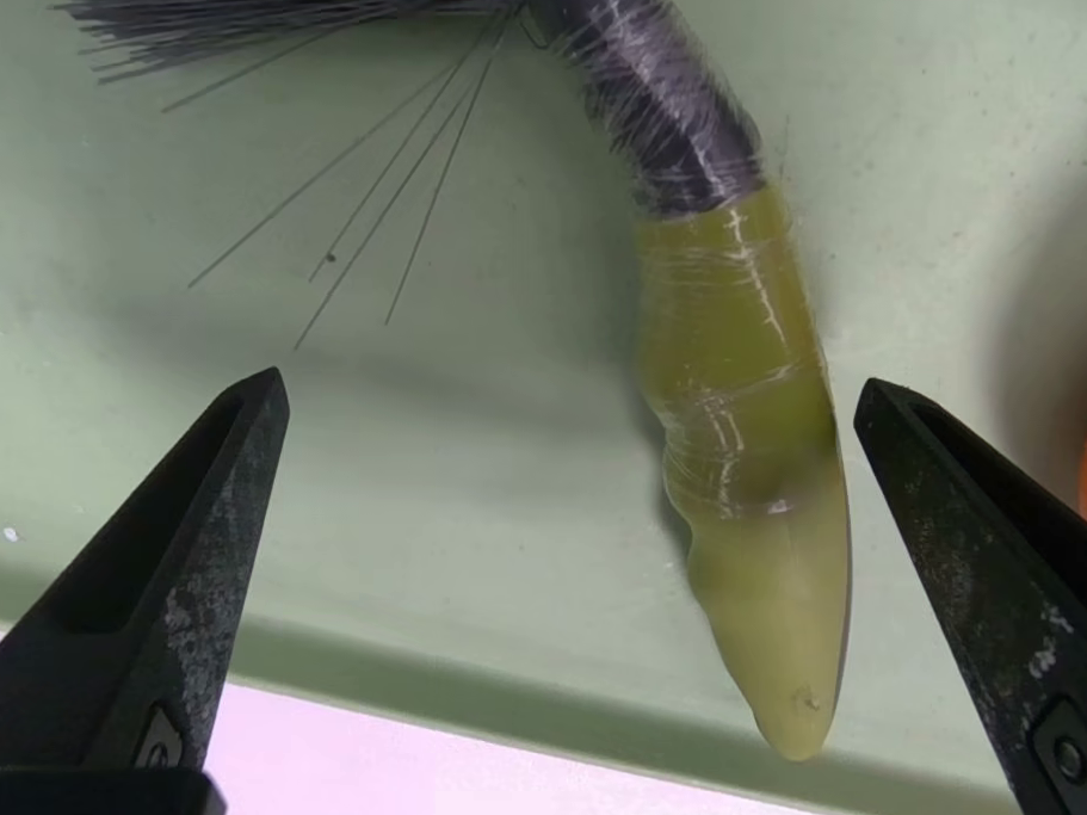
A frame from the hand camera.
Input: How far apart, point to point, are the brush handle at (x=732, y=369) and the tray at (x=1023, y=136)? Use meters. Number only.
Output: 0.071
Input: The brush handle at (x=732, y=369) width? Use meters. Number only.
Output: 0.028
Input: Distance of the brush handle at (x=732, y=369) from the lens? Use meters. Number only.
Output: 0.114
